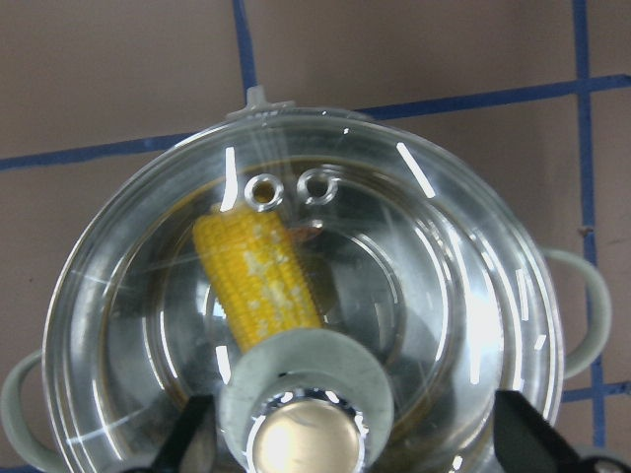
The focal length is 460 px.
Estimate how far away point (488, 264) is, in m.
0.221
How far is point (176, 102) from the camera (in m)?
0.321
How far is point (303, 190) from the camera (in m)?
0.250
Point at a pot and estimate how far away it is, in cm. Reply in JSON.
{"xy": [421, 291], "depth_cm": 29.2}
